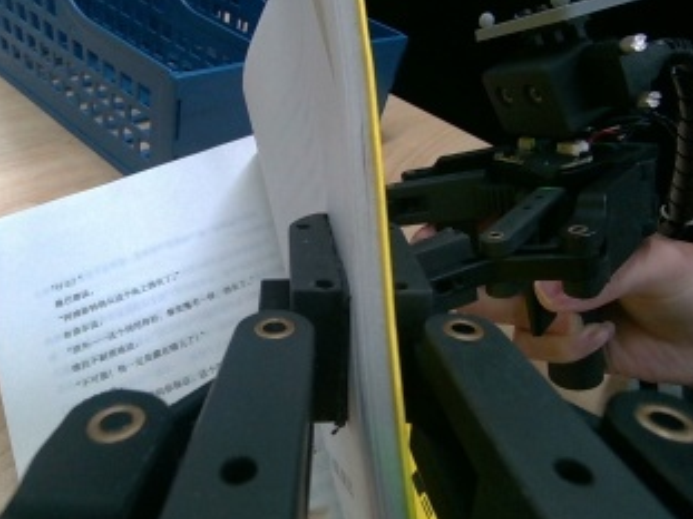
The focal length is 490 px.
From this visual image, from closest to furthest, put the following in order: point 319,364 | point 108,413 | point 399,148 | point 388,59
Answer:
1. point 108,413
2. point 319,364
3. point 388,59
4. point 399,148

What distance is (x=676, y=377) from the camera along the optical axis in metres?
0.221

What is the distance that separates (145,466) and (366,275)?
0.142ft

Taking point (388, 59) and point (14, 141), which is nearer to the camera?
point (14, 141)

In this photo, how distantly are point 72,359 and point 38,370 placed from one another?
1.3 centimetres

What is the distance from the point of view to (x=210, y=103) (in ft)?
0.921

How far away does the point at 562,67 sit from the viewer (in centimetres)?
16.9

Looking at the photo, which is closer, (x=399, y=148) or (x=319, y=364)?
(x=319, y=364)

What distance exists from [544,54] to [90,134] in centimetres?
29.4

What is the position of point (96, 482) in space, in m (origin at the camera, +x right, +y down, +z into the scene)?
(-0.026, 0.024, 0.049)

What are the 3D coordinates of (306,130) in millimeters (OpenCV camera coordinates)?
(-10, -33, 122)

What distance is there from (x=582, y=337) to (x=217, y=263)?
154mm

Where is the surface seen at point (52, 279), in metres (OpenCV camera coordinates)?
(-0.110, 0.007, 0.172)

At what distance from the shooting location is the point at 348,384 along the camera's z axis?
8.9 centimetres

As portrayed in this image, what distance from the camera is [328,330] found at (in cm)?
8.6

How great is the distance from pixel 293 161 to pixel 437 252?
5.3cm

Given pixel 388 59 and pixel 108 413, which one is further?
pixel 388 59

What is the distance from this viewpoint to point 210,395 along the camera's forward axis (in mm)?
60

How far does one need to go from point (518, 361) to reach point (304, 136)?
80 millimetres

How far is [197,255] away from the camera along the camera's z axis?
6.85 inches

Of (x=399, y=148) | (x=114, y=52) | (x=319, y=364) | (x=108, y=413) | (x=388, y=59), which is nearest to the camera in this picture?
(x=108, y=413)

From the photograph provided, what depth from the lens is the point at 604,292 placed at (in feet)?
0.632

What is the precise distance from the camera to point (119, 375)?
16.5cm
